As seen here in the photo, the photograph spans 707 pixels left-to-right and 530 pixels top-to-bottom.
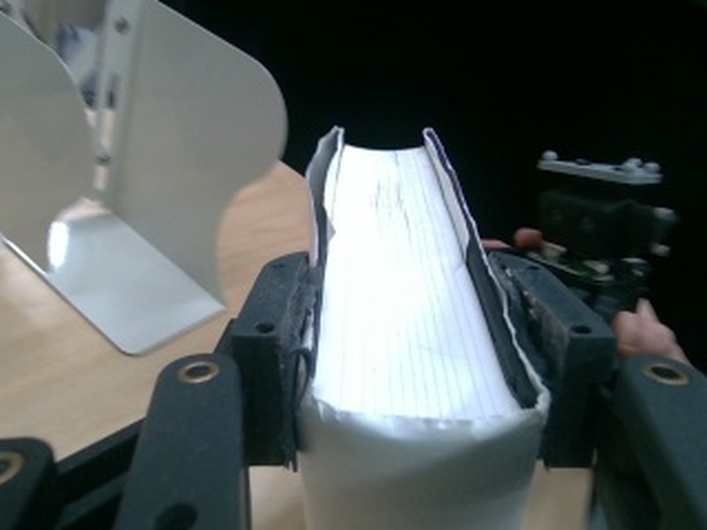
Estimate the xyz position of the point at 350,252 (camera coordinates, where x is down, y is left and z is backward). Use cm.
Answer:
(-0.3, 0.1, -12.0)

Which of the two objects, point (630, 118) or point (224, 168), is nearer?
point (224, 168)

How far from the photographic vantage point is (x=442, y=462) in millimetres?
74

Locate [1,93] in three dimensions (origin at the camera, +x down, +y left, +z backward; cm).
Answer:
(-9.1, 18.7, -25.1)

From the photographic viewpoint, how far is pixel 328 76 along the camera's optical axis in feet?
4.026

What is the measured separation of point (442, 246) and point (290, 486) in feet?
0.668

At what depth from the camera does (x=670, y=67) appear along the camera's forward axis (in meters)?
0.869

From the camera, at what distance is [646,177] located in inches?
9.98

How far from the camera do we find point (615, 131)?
927mm

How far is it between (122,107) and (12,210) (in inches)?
4.26

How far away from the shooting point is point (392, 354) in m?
0.085

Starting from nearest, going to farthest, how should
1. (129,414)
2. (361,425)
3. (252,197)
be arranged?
(361,425) → (129,414) → (252,197)

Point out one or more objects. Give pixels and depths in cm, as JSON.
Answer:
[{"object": "thick white book", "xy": [412, 299], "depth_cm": 9.7}]

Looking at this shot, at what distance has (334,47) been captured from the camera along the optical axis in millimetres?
1197

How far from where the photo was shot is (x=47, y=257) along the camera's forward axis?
0.282 metres

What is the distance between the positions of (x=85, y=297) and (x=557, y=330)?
31.3 cm

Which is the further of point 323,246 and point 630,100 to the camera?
point 630,100

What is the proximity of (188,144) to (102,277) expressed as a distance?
0.362ft
